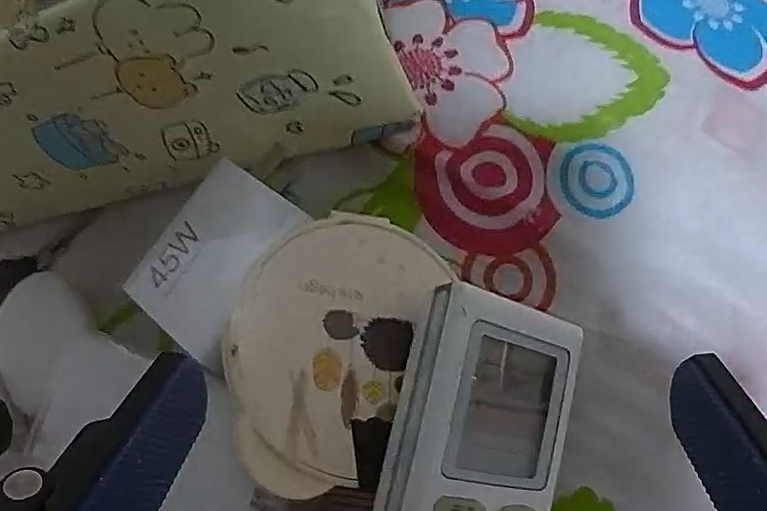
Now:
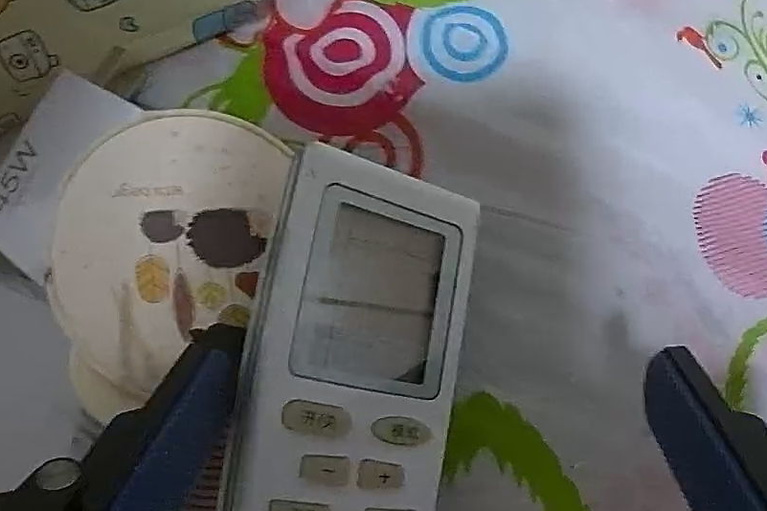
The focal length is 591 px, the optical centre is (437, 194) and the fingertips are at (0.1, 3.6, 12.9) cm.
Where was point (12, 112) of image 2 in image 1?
[161, 182]
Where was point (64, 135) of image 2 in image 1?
[226, 223]
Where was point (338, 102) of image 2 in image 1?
[484, 224]
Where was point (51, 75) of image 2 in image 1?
[209, 159]
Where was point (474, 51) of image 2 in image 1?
[605, 190]
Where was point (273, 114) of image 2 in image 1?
[423, 226]
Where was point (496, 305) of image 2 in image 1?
[600, 418]
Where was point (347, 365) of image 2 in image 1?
[483, 466]
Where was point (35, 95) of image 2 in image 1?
[190, 175]
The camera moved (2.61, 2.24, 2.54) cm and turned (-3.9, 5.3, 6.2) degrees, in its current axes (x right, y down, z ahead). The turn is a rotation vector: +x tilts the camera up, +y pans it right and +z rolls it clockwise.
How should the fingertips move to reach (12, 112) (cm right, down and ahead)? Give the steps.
Same point in image 1: (161, 182)
Lens distortion: too large to triangulate
Estimated depth ≈ 16.2 cm
Right of the camera ≈ -14.5 cm
Down from the camera ≈ -2.8 cm
From the fingertips = (right, down, depth) - fingertips = (-14.5, -2.8, 16.2) - (0.1, 3.6, 12.9) = (-14.6, -6.4, 3.3) cm
Between the fingers? no
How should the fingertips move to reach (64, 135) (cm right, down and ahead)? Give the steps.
Same point in image 1: (226, 223)
Lens distortion: too large to triangulate
Estimated depth ≈ 14.1 cm
Right of the camera ≈ -10.4 cm
Down from the camera ≈ -1.7 cm
From the fingertips = (right, down, depth) - fingertips = (-10.4, -1.7, 14.1) - (0.1, 3.6, 12.9) = (-10.5, -5.3, 1.2) cm
Between the fingers? no
